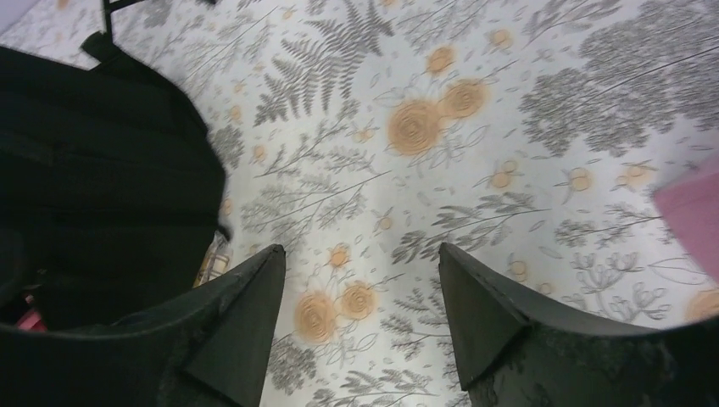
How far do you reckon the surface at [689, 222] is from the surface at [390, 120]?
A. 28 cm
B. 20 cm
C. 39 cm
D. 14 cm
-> B.
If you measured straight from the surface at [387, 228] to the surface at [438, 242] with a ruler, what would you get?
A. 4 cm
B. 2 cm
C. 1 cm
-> A.
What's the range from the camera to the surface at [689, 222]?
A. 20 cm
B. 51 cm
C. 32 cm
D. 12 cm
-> A.
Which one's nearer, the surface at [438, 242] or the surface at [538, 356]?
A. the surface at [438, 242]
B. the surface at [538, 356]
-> B.
